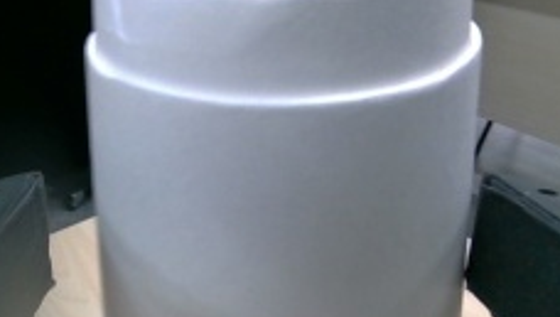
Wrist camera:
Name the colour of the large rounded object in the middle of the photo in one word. White
Tell me the distance from the camera to the point at (281, 192). Give it in millimeters. Digits only. 65
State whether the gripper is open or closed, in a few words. It is open.
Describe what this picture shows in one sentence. A smooth white, rounded object with a raised rim around it fills the middle of the view, with dark gripper fingers on either side and a light tan surface below.
